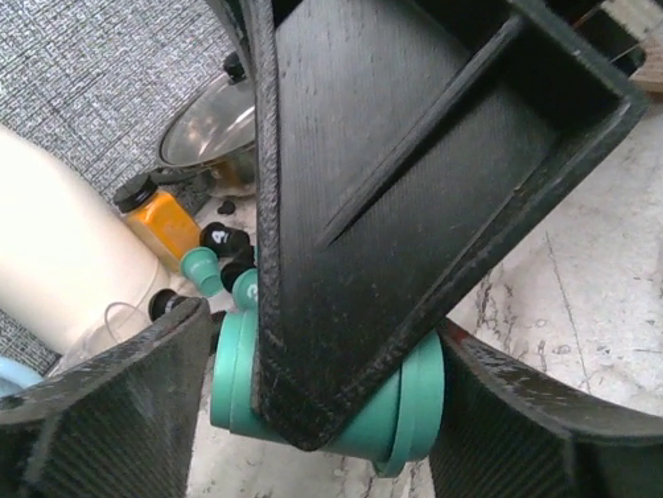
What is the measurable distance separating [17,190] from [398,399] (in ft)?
1.37

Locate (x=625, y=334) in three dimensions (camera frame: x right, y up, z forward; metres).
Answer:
(0.155, -0.045, 0.277)

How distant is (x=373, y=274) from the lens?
89 mm

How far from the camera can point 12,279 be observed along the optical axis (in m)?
0.42

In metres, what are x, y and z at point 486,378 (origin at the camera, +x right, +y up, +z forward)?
(0.027, -0.022, 0.089)

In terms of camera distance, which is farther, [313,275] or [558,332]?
[558,332]

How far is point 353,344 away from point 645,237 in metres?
0.29

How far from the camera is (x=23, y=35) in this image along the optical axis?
1.740 ft

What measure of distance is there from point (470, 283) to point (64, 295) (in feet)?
1.43

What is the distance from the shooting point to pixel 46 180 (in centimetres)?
42.9

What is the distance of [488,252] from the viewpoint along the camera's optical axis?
8.6 cm

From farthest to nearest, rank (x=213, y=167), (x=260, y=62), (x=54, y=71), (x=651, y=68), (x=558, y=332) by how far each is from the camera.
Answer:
(x=54, y=71) > (x=213, y=167) > (x=651, y=68) > (x=558, y=332) > (x=260, y=62)

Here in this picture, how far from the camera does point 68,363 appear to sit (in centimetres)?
43.5

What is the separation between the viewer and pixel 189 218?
50.1 centimetres

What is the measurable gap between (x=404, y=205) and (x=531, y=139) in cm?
2.5

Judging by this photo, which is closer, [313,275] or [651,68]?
[313,275]

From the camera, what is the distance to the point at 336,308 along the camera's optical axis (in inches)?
3.50

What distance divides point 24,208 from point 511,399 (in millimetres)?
436

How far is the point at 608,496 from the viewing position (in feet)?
0.17

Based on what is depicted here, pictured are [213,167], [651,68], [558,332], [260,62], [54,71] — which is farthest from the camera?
[54,71]

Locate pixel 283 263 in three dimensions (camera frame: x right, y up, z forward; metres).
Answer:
(-0.008, -0.002, 0.089)

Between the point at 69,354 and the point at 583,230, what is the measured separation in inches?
16.38

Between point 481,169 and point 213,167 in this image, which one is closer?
point 481,169
